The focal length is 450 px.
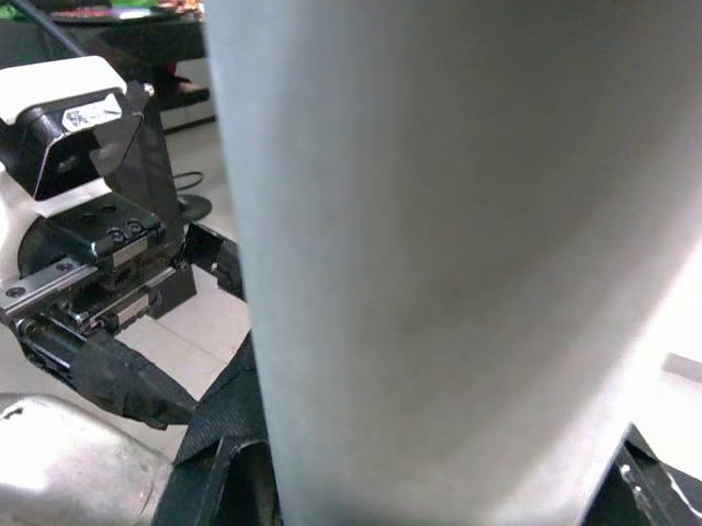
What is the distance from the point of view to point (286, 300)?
2.38 inches

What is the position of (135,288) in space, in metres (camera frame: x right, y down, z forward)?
(-0.099, 0.014, 0.206)

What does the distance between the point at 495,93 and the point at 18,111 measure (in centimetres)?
16.9

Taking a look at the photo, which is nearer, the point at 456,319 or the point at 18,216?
the point at 456,319

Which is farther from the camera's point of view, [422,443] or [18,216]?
[18,216]

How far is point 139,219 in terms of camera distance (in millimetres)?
208

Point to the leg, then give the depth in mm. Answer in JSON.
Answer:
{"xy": [440, 240], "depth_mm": 54}

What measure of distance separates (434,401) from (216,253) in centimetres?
19.5

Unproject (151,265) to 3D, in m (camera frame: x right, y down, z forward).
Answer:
(-0.096, 0.003, 0.215)

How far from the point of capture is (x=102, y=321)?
0.184 meters

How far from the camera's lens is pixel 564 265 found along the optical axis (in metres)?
0.053

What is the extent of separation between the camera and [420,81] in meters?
0.050

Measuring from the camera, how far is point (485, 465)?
0.204ft

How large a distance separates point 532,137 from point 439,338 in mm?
26

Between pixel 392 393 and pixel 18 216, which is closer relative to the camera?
pixel 392 393

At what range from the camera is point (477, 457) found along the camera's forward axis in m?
0.061

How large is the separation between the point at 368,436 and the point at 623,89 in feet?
0.177

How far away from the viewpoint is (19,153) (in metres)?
0.162
